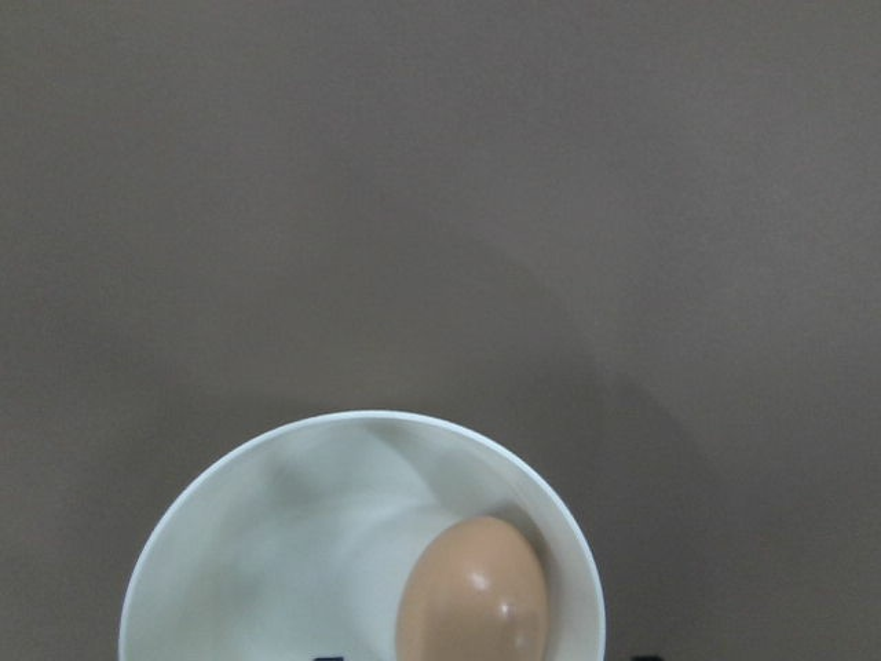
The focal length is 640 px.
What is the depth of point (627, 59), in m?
0.200
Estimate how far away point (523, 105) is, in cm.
19.8
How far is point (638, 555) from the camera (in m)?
0.212
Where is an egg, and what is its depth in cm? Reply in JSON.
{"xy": [475, 591], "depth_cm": 16.8}
